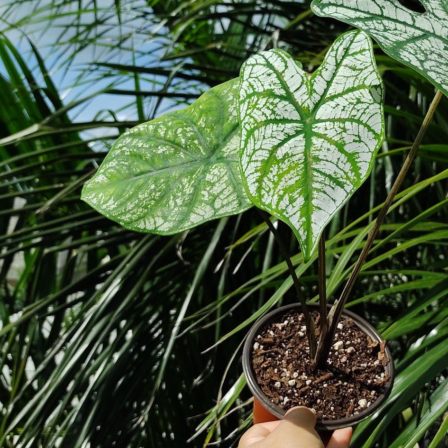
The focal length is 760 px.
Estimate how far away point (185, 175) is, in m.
0.614
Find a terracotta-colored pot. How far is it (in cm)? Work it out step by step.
Location: (277, 410)
Endpoints: (244, 367), (392, 385)
Span in pixels = √((392 − 244)² + (385 − 367)²) = 149 px
Real span ≈ 13.5 cm
Depth = focal length × real span ÷ span in pixels = 760 × 13.5 ÷ 149 = 68.9 cm
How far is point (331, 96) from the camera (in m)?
0.531
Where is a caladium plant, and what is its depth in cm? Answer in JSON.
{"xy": [342, 115], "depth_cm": 51.5}
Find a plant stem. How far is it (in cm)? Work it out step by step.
Location: (370, 238)
Endpoints: (315, 364), (438, 90)
Span in pixels = √((438 − 315)² + (364 − 90)²) = 300 px
Real span ≈ 24.4 cm
Depth = focal length × real span ÷ span in pixels = 760 × 24.4 ÷ 300 = 61.8 cm
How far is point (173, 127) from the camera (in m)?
0.652
